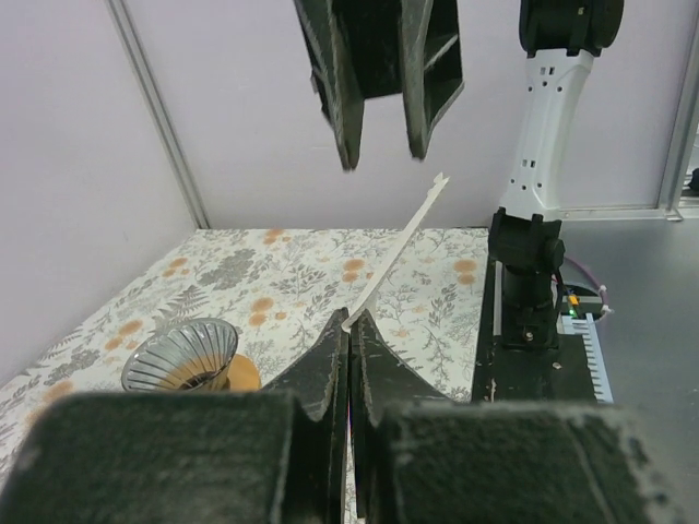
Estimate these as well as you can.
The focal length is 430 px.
Measured from the camera, the point at (37, 91) is 28.3 inches away.
Measured from the camera, the point at (531, 254) is 20.8 inches away.
Measured from the camera, the point at (285, 20) is 31.3 inches away.
Measured from the camera, the point at (180, 309) is 30.3 inches away.
